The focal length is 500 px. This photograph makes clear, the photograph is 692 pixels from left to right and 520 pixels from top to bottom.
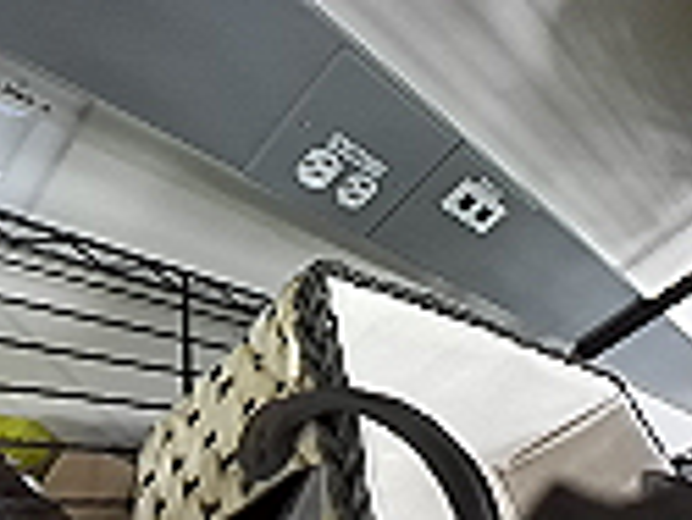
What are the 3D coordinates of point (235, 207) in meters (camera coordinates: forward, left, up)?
(0.447, 0.096, 0.046)

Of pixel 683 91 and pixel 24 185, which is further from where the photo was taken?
pixel 683 91

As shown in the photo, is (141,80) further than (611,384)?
No

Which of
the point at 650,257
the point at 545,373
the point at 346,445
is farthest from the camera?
the point at 650,257

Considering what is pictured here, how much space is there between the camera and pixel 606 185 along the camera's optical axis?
1.761 feet

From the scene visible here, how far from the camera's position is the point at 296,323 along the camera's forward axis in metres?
0.217

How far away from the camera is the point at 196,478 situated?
0.780 ft

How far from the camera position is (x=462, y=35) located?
0.380 m

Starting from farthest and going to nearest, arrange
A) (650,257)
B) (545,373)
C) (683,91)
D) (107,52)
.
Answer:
(650,257), (683,91), (545,373), (107,52)

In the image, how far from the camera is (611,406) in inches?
16.69

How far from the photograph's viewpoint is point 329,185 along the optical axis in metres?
0.396

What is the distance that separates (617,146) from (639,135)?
0.96 inches

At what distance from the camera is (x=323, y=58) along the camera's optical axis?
328 mm

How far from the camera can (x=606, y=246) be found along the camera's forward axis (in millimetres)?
613

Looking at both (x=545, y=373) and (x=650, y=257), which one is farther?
(x=650, y=257)

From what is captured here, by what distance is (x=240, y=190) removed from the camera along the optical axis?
0.436 m

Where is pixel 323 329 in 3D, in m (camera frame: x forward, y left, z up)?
(0.218, 0.009, -0.030)

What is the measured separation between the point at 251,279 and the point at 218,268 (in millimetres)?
37

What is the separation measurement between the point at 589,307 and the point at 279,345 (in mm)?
533

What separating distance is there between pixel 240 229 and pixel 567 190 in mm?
348

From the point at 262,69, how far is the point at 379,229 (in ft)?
0.562

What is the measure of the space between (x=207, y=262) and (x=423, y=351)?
0.258 m

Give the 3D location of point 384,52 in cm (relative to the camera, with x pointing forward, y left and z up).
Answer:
(37.4, -3.0, 15.5)
